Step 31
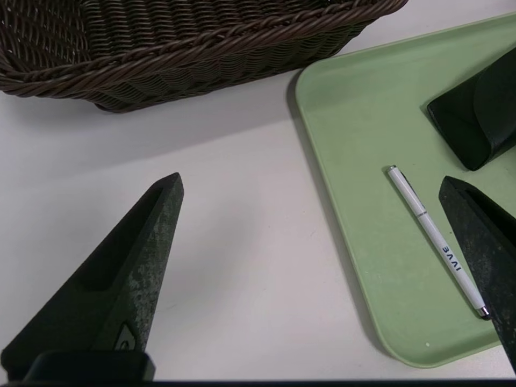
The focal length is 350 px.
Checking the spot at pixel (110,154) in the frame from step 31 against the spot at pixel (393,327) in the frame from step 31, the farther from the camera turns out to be the spot at pixel (110,154) in the frame from step 31.
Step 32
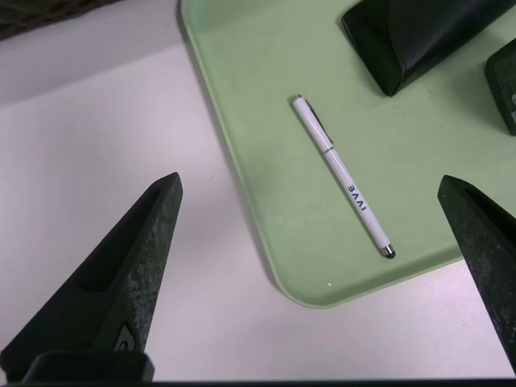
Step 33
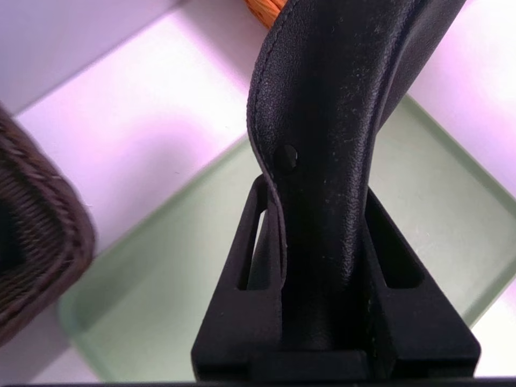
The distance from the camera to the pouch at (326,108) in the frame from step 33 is 8.7 centimeters.
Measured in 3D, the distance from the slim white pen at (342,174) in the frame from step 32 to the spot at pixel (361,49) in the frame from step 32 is 9.5 centimeters.
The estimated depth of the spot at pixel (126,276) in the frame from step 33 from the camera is 31.9 centimeters.
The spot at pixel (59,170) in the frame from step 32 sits 27.7 centimeters from the camera.
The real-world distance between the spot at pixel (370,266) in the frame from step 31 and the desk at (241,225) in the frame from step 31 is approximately 11.0 centimeters.
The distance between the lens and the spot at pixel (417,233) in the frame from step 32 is 25.2 centimeters.
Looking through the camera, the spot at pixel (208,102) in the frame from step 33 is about 36.3 centimeters away.
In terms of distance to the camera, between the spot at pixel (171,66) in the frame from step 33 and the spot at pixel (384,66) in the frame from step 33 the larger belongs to the spot at pixel (171,66) in the frame from step 33.
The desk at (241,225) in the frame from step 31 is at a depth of 29.0 centimeters.
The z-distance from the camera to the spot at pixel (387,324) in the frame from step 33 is 7.1 centimeters.
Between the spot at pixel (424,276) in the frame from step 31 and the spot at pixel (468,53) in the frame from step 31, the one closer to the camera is the spot at pixel (424,276) in the frame from step 31.
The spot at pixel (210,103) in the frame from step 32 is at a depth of 27.0 centimeters.
